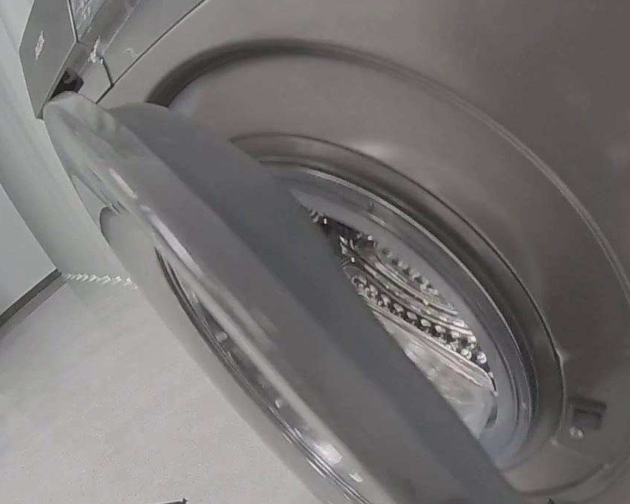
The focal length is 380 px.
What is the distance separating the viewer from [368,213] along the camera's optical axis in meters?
0.19

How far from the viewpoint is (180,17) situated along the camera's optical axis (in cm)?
17.7

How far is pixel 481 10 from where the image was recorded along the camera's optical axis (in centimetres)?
10.3

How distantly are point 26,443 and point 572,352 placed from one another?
1.82 meters

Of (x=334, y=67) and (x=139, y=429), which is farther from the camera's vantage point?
(x=139, y=429)

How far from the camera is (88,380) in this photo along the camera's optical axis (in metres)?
1.46

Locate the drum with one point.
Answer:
(416, 316)

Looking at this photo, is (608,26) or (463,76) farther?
(463,76)

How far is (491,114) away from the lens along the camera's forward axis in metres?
0.12

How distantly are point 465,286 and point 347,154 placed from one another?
3.34 inches

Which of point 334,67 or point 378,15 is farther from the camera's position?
point 334,67

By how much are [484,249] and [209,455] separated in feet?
3.04

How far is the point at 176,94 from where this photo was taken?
0.23m

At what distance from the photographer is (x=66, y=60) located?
261 millimetres

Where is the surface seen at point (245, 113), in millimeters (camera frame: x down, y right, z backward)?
(-74, -37, -203)

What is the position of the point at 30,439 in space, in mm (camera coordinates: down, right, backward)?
(700, -1173, -1250)

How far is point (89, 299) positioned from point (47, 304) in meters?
0.86

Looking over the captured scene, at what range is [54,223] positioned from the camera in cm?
236.8
